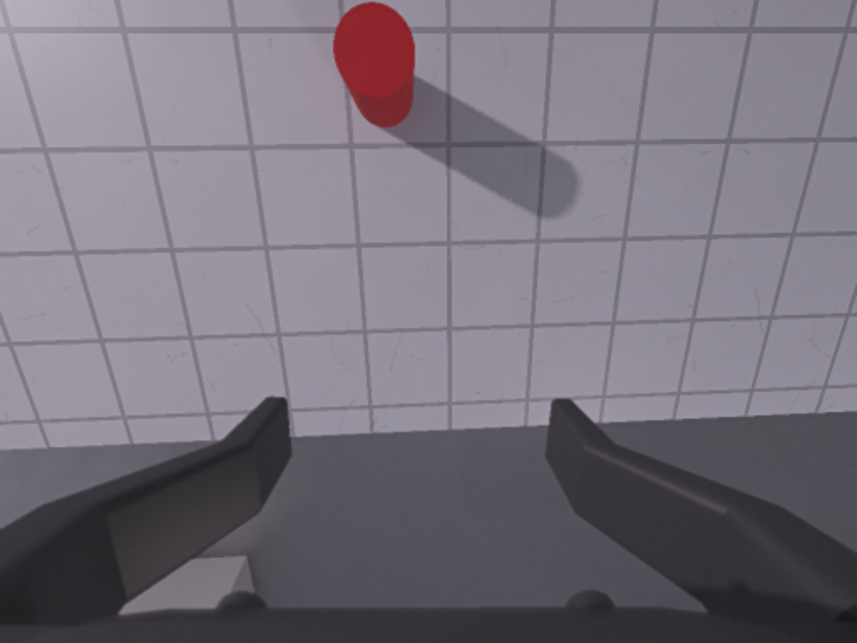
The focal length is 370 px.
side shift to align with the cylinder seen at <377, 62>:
Left by 1.4 cm.
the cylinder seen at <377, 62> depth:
12.6 cm.
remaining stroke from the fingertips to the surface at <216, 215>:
10.5 cm.
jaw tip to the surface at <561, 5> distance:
19.3 cm.
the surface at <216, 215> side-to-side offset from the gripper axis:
Left by 10.1 cm.
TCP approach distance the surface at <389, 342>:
11.0 cm.
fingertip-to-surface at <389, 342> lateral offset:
Left by 1.8 cm.
